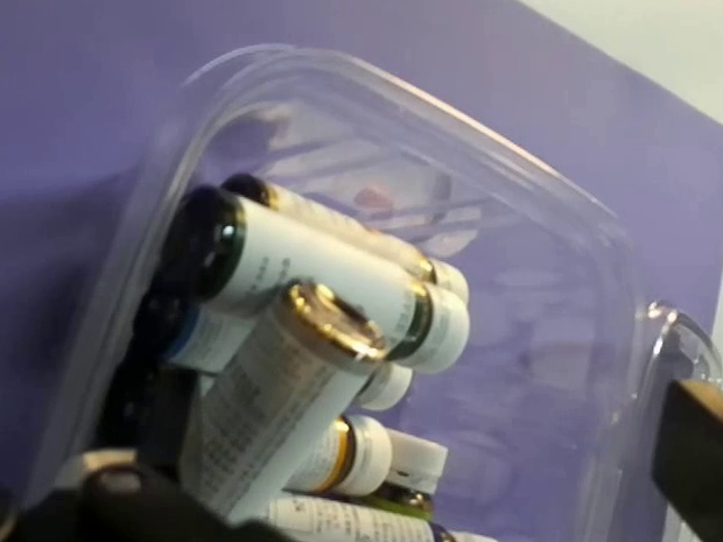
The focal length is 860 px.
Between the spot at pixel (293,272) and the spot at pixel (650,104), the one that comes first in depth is the spot at pixel (293,272).
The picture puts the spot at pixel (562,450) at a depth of 31.4 cm.
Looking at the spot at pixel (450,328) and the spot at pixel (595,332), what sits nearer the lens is the spot at pixel (450,328).
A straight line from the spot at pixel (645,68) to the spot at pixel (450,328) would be 17.3 cm long.
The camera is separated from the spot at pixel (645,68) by 33.2 cm.
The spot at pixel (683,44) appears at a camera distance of 34.8 cm.
